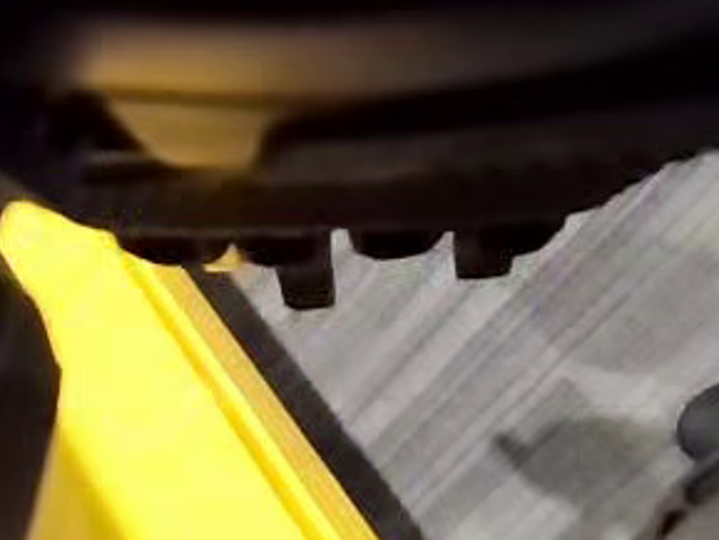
- Is it the case that the point at <682, 384> lies farther from the camera than the point at <299, 474>?
(A) No
(B) Yes
- B
- The point at <195, 409> further away than the point at <605, 359>?
(A) Yes
(B) No
- B
- Would you say the point at <167, 297> or the point at <389, 8> is farther from the camera?
(A) the point at <389, 8>
(B) the point at <167, 297>
- B
- From this vantage point, how far off is the point at <434, 526>?
(A) 1.407 m
(B) 0.961 m
(C) 0.657 m
- C
